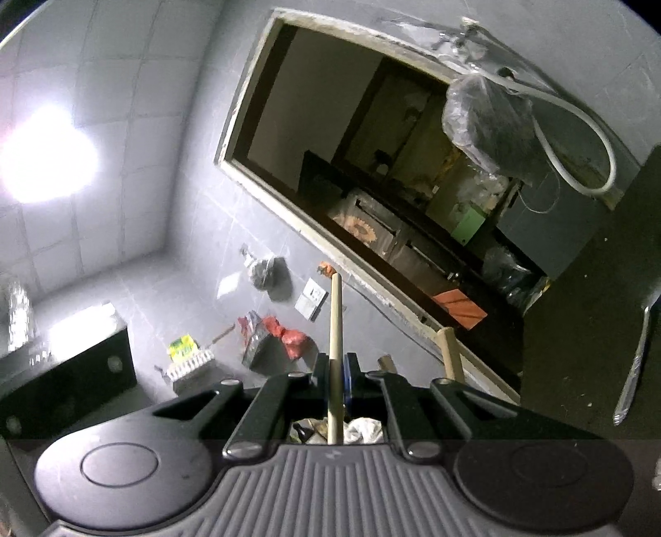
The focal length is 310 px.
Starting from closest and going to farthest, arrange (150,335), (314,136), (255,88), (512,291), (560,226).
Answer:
(560,226)
(255,88)
(150,335)
(512,291)
(314,136)

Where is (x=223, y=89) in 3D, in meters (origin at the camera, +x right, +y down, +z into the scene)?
(-0.475, -0.838, 1.032)

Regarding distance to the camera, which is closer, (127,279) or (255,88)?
(255,88)

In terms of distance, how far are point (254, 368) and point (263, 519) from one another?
4.785 ft

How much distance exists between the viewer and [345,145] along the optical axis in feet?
6.564

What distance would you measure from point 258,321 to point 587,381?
126.6 cm

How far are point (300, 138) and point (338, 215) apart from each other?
1.736 feet

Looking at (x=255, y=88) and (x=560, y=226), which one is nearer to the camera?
(x=560, y=226)

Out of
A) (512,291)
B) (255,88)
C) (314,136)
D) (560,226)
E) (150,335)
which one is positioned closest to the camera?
(560,226)

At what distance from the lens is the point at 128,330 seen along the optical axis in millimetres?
1206

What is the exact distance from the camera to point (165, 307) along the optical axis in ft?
4.544

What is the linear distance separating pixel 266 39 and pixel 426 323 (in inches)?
47.14

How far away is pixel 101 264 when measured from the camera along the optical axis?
1.297 meters

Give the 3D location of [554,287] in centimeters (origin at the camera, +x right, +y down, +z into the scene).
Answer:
(41.3, -0.2, 47.4)

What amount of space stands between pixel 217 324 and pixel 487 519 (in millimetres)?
1572

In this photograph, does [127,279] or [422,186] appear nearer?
[127,279]

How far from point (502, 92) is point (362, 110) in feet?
5.232

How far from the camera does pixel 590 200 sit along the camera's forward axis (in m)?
0.724

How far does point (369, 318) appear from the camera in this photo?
1037mm

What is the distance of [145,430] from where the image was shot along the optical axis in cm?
5.2

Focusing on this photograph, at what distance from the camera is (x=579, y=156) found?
1.671 ft

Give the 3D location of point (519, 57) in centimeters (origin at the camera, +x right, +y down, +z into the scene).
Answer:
(40.7, -51.3, 44.2)

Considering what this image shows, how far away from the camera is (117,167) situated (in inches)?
41.68
